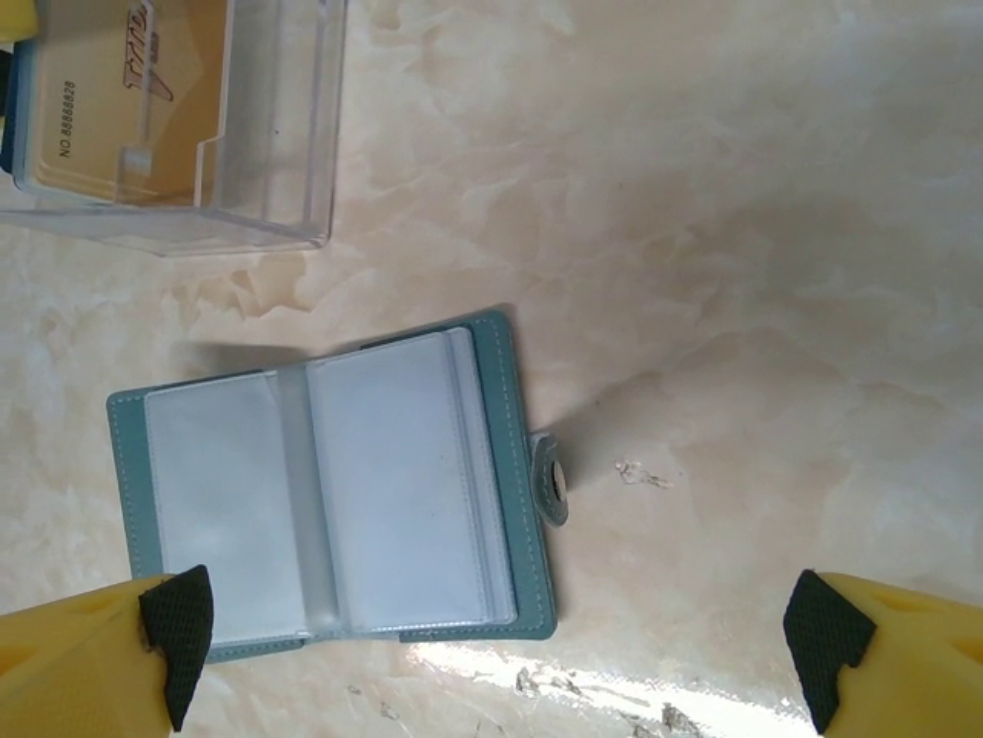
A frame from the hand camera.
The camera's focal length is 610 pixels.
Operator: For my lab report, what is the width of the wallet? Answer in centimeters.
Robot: 10.0 cm
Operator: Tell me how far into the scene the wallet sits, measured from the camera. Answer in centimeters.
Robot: 21.1 cm
